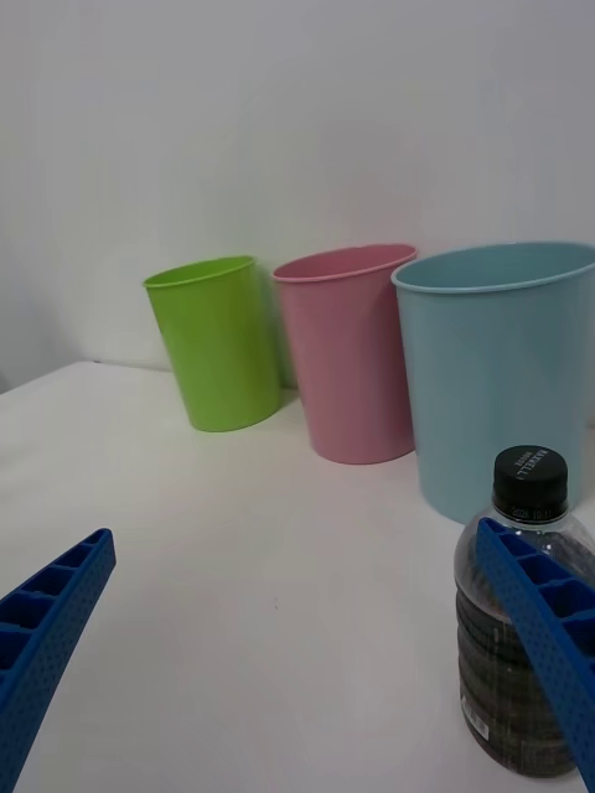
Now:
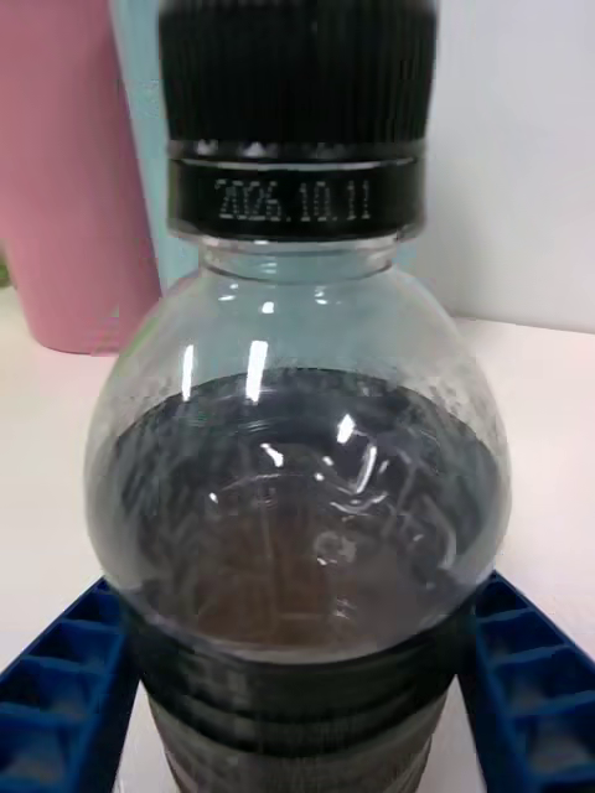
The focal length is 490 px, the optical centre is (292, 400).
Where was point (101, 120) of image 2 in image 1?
[376, 331]
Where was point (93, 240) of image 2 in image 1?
[365, 397]
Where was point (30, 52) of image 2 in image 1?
[342, 305]
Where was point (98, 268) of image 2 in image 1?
[366, 413]
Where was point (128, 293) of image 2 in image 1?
[383, 426]
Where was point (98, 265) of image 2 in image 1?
[367, 411]
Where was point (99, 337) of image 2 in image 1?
[362, 454]
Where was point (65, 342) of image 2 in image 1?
[339, 456]
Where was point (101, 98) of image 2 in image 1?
[377, 320]
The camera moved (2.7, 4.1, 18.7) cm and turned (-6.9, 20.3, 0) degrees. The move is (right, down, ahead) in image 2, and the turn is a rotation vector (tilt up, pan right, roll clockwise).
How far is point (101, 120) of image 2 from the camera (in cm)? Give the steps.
Same point in image 1: (376, 331)
Lens distortion: small
Corrected for the turn = (376, 331) rotated by (6.9, -20.3, 0) degrees = (200, 269)
Parallax in y = 269 − 120 = 149 px
Pixels from centre = 269 − 400 = -131 px
Depth = (focal length × move down − pixels from centre × move ahead) ÷ parallax = (490 × 4.1 − (-131) × 18.7) ÷ 149 = (2009 − (-2449.7)) ÷ 149 = 4458.7 ÷ 149 = 29.9 cm
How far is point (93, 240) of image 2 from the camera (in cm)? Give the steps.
Same point in image 1: (365, 397)
Lens distortion: small
Corrected for the turn = (365, 397) rotated by (6.9, -20.3, 0) degrees = (189, 337)
Parallax in y = 337 − 240 = 97 px
Pixels from centre = 337 − 400 = -63 px
Depth = (focal length × move down − pixels from centre × move ahead) ÷ parallax = (490 × 4.1 − (-63) × 18.7) ÷ 97 = (2009 − (-1178.1)) ÷ 97 = 3187.1 ÷ 97 = 32.9 cm
